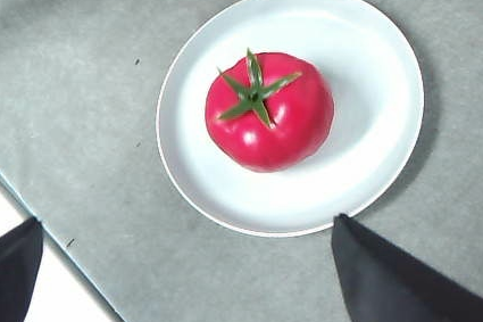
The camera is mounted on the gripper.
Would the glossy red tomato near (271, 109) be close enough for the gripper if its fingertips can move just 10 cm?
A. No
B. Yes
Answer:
A.
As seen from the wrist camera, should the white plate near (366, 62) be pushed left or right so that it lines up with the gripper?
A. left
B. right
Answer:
A.
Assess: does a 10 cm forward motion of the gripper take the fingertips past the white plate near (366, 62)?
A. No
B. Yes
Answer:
A.
